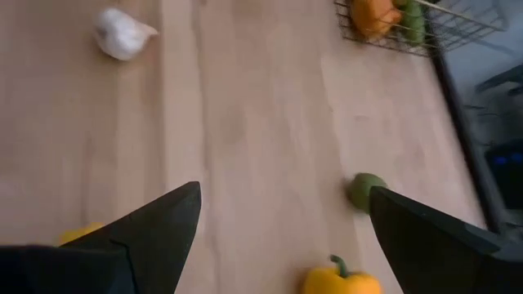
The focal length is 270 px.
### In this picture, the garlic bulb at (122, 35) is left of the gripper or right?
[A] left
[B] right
A

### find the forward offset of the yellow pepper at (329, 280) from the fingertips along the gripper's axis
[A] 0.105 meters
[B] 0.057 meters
A

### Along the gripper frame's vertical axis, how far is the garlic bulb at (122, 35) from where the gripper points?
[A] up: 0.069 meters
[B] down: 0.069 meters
A

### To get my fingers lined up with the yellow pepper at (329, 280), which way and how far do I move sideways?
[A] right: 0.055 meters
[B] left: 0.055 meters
A

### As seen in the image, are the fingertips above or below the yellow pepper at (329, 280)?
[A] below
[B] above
B

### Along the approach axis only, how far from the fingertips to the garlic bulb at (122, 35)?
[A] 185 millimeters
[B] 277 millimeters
A

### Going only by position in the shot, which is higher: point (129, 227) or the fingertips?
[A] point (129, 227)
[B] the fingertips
B

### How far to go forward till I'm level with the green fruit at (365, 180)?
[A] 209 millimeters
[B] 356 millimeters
A

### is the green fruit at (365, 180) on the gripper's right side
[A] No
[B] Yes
B

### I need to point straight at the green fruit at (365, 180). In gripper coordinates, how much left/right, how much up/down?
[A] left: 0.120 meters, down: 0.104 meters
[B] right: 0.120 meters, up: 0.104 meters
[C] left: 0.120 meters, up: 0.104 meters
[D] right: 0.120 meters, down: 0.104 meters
D

